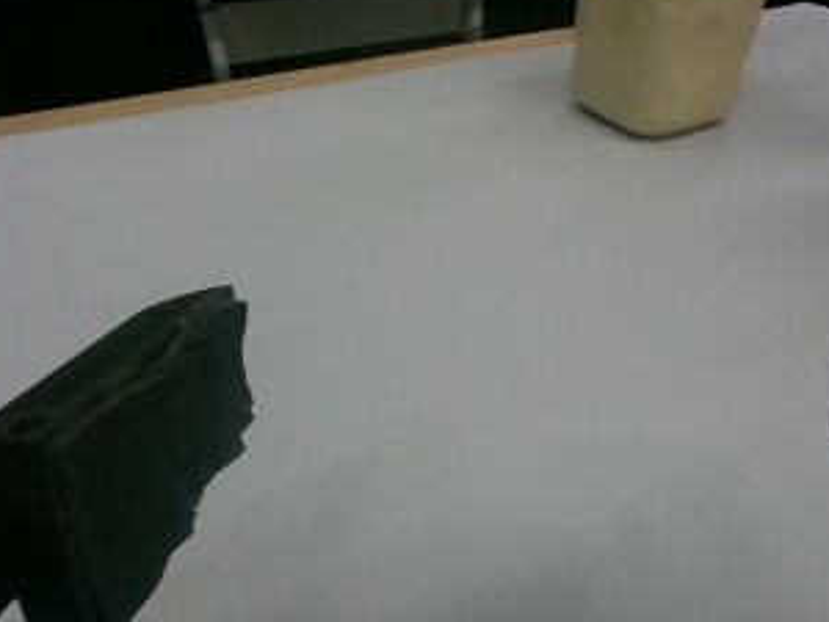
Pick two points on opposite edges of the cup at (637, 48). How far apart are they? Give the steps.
Real size ≈ 9.7 cm
Opposite edges: (576, 48), (750, 48)
Size in pixels = 750 - 576 = 174 px
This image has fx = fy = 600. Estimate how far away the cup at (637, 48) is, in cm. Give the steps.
Depth = focal length * real size / size in pixels = 600 * 9.7 / 174 = 33.4 cm
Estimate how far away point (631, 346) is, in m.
0.213
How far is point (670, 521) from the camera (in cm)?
16.1
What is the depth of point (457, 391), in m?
0.196
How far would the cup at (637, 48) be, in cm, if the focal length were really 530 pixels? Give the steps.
Depth = focal length * real size / size in pixels = 530 * 9.7 / 174 = 29.5 cm
